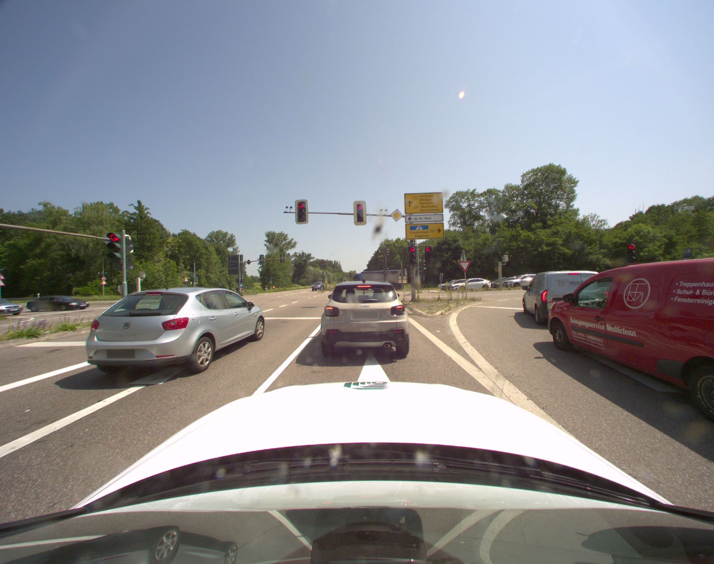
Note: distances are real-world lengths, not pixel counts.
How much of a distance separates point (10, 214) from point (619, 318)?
4813 inches

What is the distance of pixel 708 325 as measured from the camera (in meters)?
2.86

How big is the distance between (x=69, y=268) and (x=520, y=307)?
96973 mm

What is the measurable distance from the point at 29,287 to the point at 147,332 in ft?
290

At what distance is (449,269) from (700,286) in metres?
52.2

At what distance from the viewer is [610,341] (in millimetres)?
4279

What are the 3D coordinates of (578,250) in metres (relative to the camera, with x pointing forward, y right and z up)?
(45.16, 36.67, 4.96)

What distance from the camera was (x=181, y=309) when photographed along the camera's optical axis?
14.3 ft

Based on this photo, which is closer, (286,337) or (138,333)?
(138,333)

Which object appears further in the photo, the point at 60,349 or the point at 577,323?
the point at 60,349

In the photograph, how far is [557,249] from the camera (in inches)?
1720

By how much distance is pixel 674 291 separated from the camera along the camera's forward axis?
3304 millimetres

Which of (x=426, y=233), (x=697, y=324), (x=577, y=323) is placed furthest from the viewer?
(x=426, y=233)

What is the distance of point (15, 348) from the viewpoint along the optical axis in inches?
251

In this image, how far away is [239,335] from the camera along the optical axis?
5.90m

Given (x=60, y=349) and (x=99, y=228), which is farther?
(x=99, y=228)

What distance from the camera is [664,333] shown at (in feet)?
10.9

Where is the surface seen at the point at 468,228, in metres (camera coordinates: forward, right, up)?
(58.64, 23.49, 11.24)

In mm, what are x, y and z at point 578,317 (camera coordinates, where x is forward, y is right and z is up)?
(5037, 4079, -683)

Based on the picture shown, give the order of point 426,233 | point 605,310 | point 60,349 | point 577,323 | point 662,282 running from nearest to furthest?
point 662,282
point 605,310
point 577,323
point 60,349
point 426,233

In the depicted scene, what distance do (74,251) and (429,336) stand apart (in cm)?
7984

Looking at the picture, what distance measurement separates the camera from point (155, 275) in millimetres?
49982

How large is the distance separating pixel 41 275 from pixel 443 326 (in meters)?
86.6
